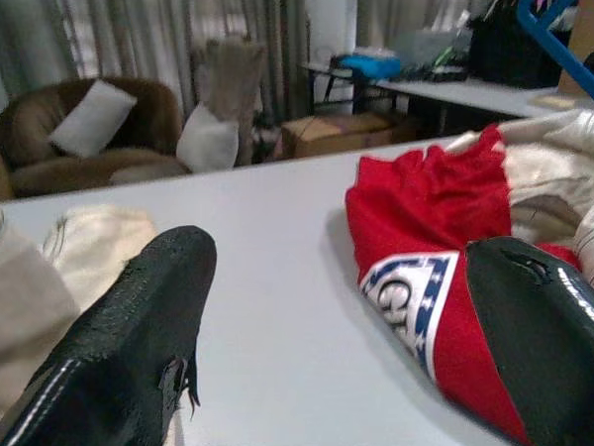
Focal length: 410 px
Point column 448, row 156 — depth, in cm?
About 59.9cm
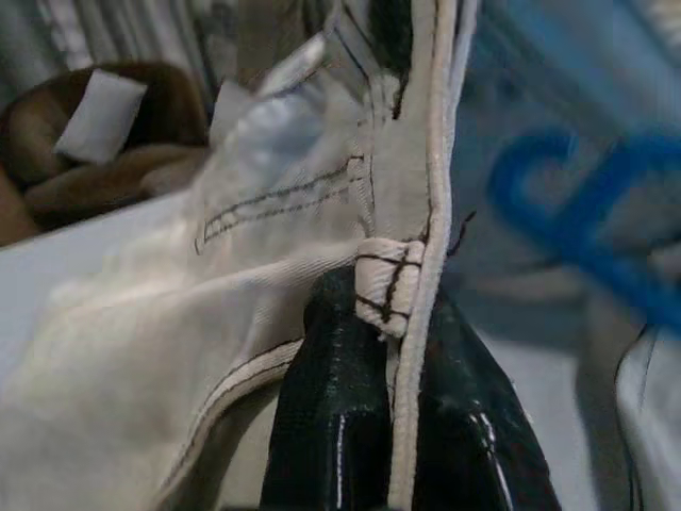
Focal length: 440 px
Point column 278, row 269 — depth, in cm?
About 10.1cm
